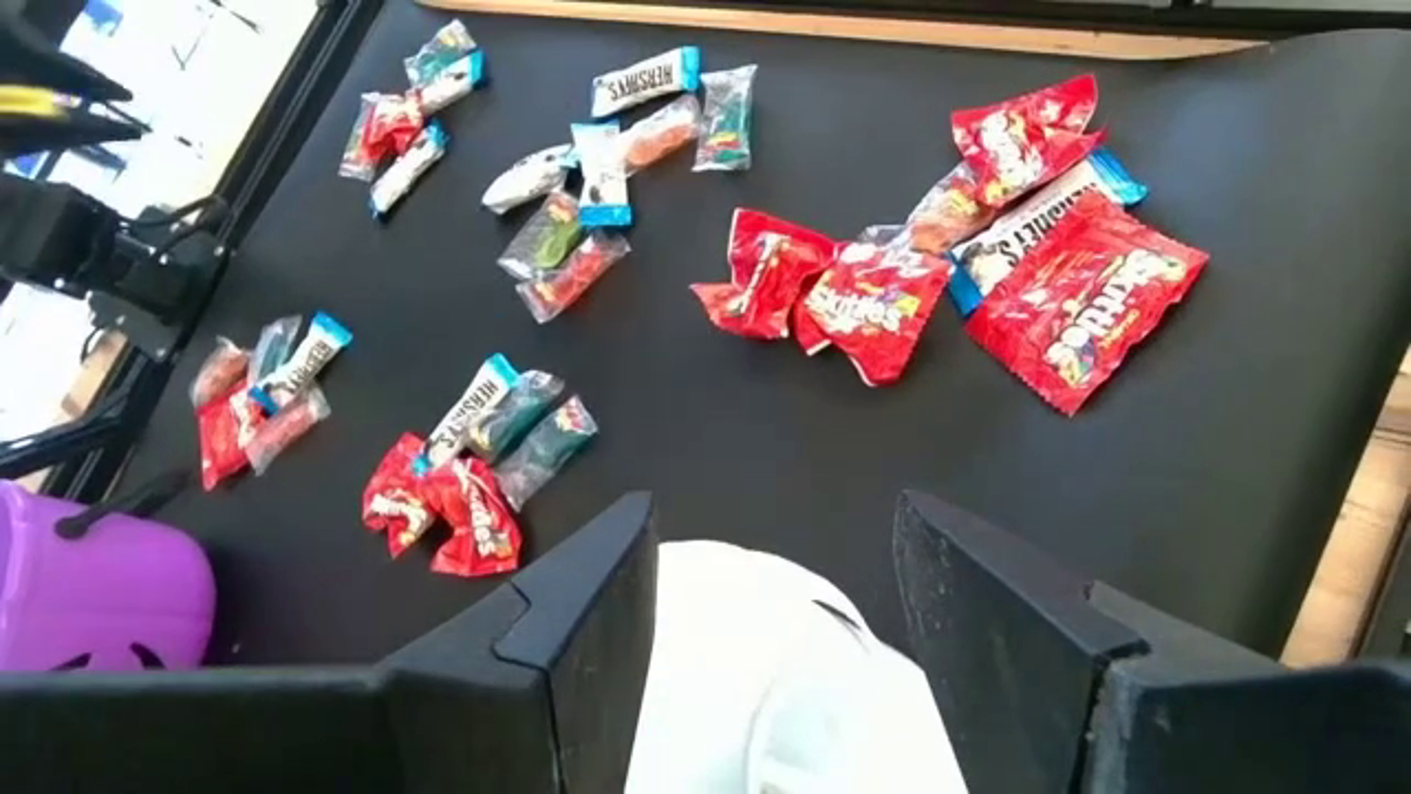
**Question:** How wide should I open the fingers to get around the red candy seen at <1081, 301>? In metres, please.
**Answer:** 0.081

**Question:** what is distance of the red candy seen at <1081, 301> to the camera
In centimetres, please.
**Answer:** 30.7

